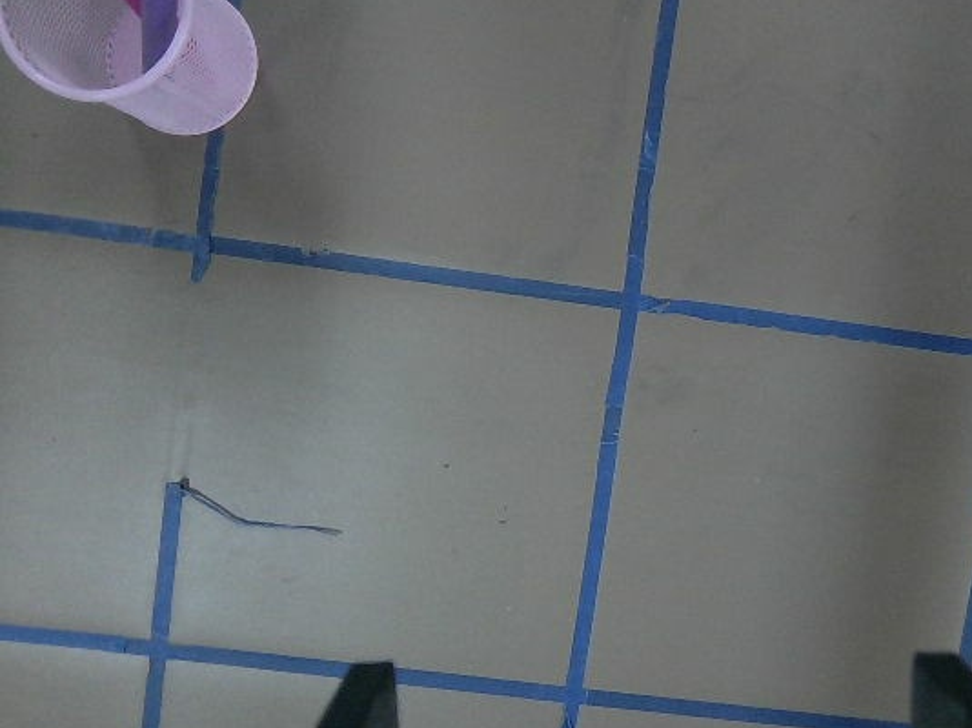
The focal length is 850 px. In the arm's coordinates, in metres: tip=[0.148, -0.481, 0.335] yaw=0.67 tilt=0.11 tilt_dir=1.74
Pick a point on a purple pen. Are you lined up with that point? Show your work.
Purple pen: pixel (155, 11)
Going straight down, the gripper lands at: (577, 462)
Error right in the image ≈ -0.190 m
Error up in the image ≈ 0.224 m
Image right, in the arm's axes = (cos(yaw), sin(yaw)) = (cos(0.67), sin(0.67)) = (0.784, 0.621)
Image up, in the arm's axes = (-sin(yaw), cos(yaw)) = (-0.621, 0.784)
Move = error right × image right + error up × image up = -0.190 × (0.784, 0.621) + 0.224 × (-0.621, 0.784) = (-0.288, 0.058) m
Target = tip + move = (0.148, -0.481) + (-0.288, 0.058) = (-0.140, -0.423) m
Length of the move = √((-0.288)² + 0.058²) = 0.294 m
Lined up (within 0.02 m)? 0.294 ≥ 0.02, so no
